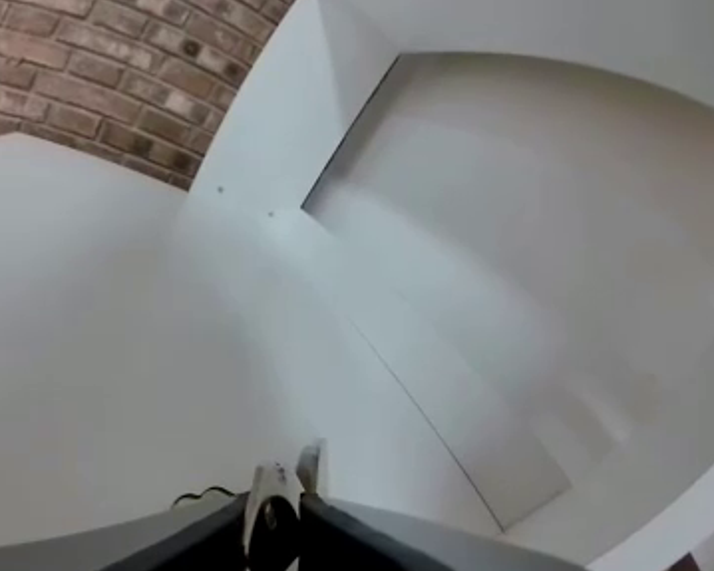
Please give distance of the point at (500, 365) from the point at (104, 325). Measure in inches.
17.0in

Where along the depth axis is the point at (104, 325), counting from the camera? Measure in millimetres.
136mm

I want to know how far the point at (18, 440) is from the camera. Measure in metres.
0.056m

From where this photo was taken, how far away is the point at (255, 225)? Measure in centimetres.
61.7cm

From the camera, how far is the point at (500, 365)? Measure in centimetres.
38.9cm

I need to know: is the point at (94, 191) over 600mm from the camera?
no

